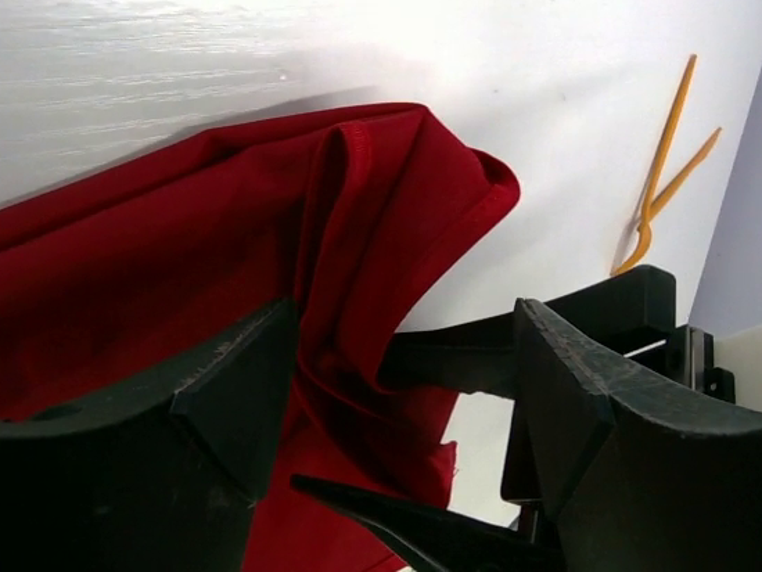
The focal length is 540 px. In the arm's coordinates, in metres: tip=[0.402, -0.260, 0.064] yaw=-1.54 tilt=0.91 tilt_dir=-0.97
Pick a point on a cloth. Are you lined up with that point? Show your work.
Cloth: pixel (337, 211)
Where the gripper would land, going straight down: (331, 269)
Error right in the image ≈ 0.000 m
Error up in the image ≈ 0.022 m
Image right, in the arm's axes = (cos(yaw), sin(yaw)) = (cos(-1.54), sin(-1.54)) = (0.031, -1.000)
Image up, in the arm's axes = (-sin(yaw), cos(yaw)) = (1.000, 0.031)
Move = error right × image right + error up × image up = 0.000 × (0.031, -1.000) + 0.022 × (1.000, 0.031) = (0.022, 0.001) m
Target = tip + move = (0.402, -0.260) + (0.022, 0.001) = (0.424, -0.259) m
Distance to move = √(0.022² + 0.001²) = 0.022 m
Lined up (within 0.02 m)? 0.022 ≥ 0.02, so no
